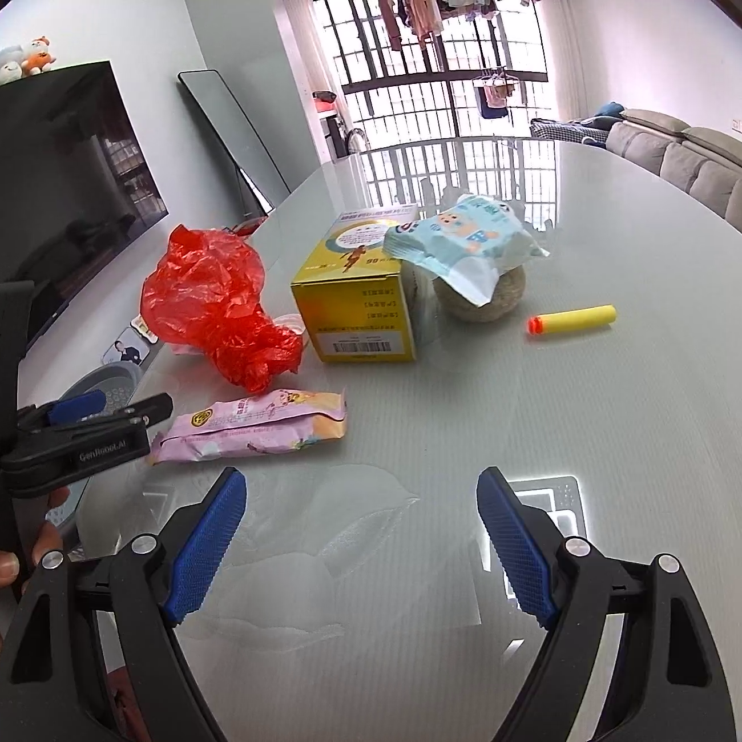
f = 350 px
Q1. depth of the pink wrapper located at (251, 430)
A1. It's about 19 cm away.

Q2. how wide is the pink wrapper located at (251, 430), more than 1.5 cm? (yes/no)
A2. yes

